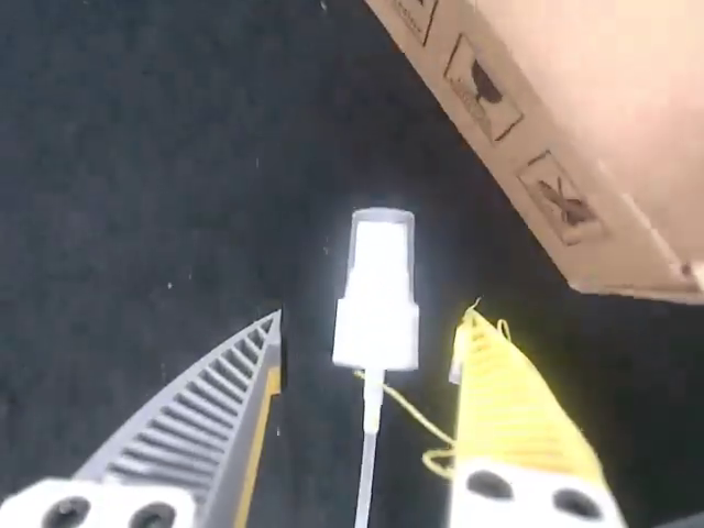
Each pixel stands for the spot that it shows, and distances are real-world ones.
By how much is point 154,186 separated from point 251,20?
0.194 ft

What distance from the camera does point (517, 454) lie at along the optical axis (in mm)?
83

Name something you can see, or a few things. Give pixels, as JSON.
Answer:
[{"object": "cardboard box", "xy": [616, 99]}]

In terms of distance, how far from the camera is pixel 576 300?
0.147 metres

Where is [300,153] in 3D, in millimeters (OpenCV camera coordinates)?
(-12, -32, 151)

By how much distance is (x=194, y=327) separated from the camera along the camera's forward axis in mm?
149

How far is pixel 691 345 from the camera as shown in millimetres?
144

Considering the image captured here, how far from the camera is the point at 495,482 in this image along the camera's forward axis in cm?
7.5

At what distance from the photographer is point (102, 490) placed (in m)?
0.071

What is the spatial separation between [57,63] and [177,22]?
3.9 cm

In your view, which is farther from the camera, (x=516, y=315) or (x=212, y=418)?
(x=516, y=315)

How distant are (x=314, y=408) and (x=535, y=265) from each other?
7.7cm

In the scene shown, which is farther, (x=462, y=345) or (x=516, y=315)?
(x=516, y=315)

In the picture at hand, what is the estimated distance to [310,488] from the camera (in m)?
0.144

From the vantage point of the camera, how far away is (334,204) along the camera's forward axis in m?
0.151

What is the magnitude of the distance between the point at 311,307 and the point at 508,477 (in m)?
0.083

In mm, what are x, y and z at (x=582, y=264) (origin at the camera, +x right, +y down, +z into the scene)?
(64, 2, 133)
